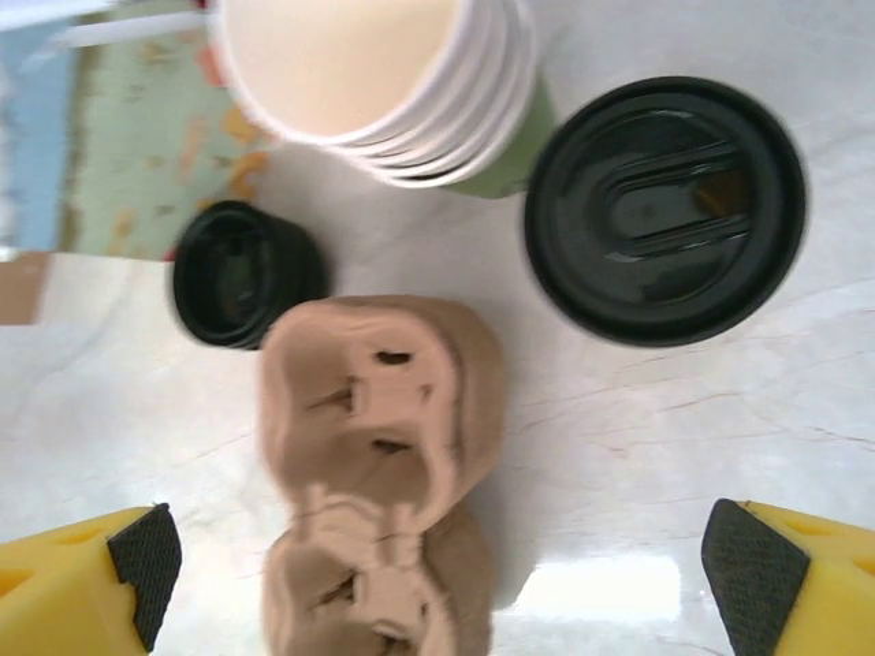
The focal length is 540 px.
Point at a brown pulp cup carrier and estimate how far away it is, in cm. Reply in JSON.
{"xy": [380, 427], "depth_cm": 28.2}
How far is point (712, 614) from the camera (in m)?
0.28
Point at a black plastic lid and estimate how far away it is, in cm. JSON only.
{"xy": [666, 198], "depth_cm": 16.6}
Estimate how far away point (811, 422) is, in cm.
25.3
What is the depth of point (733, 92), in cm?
16.4
